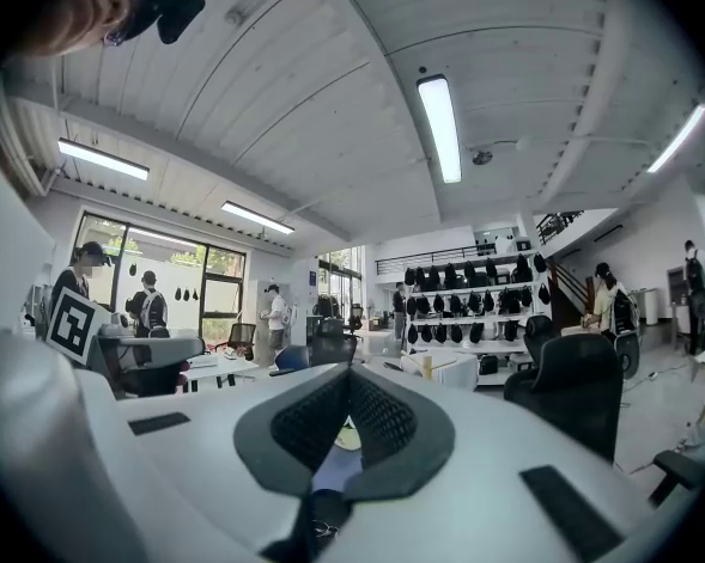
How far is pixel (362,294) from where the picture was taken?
691.8 centimetres.
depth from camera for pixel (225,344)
284.9 centimetres.
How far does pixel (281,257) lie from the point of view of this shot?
469.2 centimetres.
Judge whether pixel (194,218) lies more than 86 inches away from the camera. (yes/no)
Yes.
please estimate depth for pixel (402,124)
121.4 centimetres.
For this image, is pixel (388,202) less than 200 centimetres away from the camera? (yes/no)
No.
